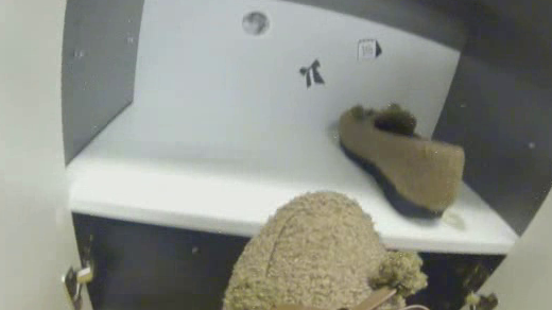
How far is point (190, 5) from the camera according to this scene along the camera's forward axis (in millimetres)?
354

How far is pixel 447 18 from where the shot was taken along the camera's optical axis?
38.3 cm

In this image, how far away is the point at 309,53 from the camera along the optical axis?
0.400 m

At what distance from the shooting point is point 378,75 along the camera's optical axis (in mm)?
420

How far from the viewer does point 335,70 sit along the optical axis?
0.413 meters

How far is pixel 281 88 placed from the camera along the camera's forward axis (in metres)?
0.415

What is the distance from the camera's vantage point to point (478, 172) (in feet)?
1.360

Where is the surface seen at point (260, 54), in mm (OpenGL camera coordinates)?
(-16, 138, -395)

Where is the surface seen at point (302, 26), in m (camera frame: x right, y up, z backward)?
(0.035, 0.177, -0.382)

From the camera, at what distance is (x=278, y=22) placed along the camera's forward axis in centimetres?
37.8

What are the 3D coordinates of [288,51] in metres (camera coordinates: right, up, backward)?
(0.018, 0.143, -0.396)

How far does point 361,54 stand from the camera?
0.405m

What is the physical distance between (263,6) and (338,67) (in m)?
0.123
